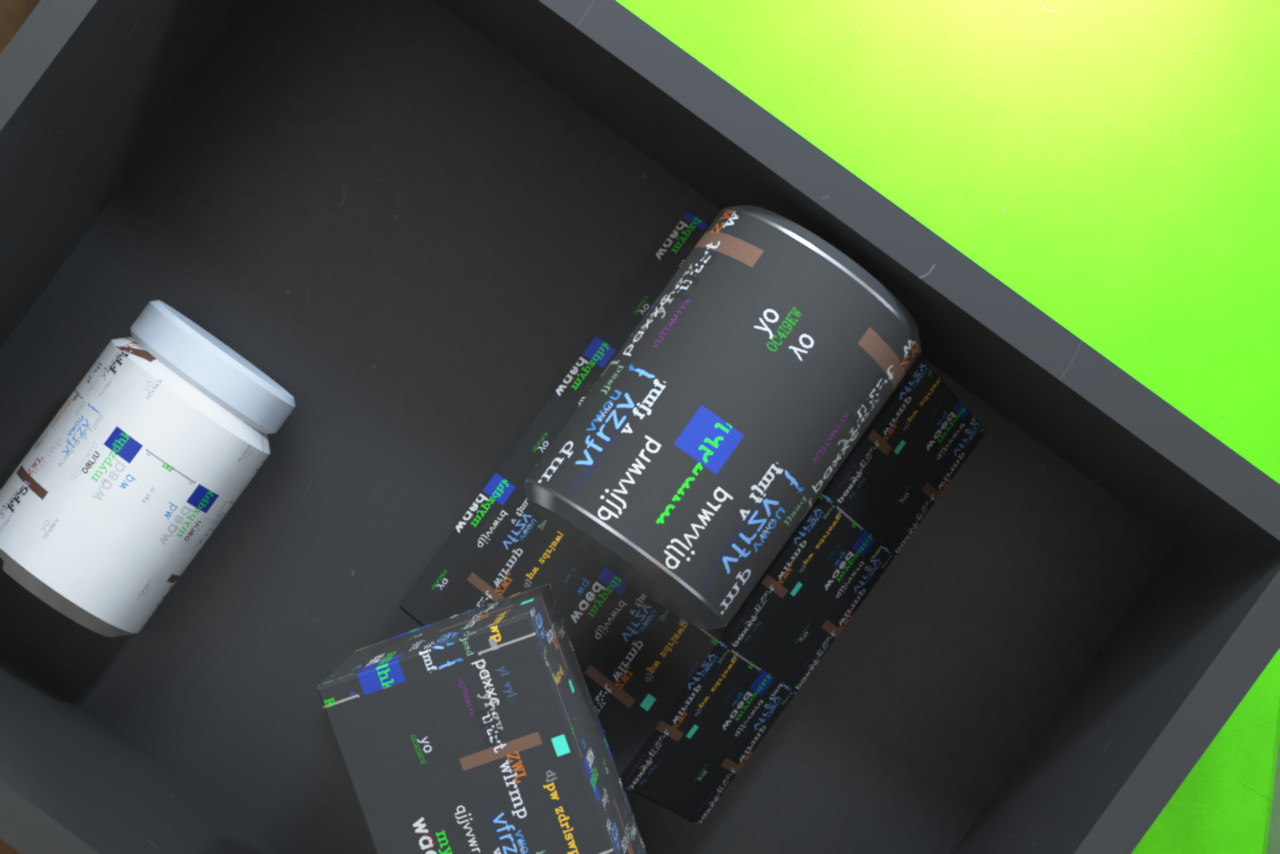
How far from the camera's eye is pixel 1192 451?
0.78 m

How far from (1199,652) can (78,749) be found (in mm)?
361

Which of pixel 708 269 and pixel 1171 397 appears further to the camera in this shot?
pixel 1171 397

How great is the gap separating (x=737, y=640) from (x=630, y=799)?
123mm

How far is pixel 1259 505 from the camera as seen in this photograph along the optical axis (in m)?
0.78

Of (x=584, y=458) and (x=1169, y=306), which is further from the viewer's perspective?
(x=1169, y=306)

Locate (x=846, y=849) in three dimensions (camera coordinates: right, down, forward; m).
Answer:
(0.072, 0.148, 0.938)

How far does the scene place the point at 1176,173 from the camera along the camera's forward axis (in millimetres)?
949

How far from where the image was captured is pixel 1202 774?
94.2 centimetres

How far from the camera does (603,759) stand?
80.3cm

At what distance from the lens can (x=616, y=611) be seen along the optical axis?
33.38 inches

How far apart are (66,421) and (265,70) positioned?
0.486ft

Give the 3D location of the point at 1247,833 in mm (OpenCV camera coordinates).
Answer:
(213, 143, 942)

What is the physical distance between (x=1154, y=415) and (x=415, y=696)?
0.23 meters

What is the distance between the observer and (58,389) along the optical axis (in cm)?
94.2

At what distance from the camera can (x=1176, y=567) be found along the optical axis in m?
0.91

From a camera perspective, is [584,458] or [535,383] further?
[535,383]
